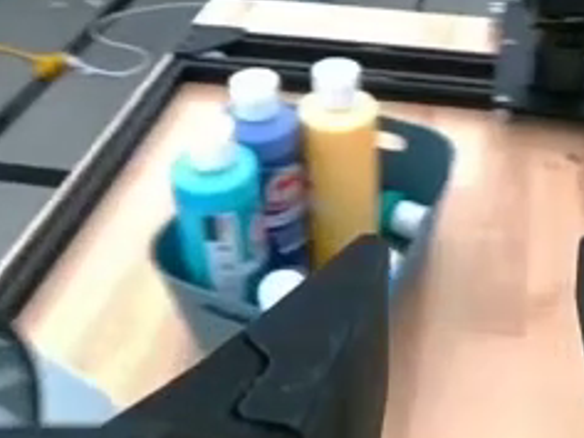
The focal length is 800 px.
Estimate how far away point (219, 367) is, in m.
0.070
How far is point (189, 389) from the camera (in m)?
0.066
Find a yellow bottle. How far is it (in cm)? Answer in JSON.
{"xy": [340, 110], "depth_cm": 49.9}
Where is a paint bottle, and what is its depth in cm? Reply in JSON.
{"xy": [219, 219], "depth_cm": 45.2}
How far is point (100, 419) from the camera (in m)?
0.312
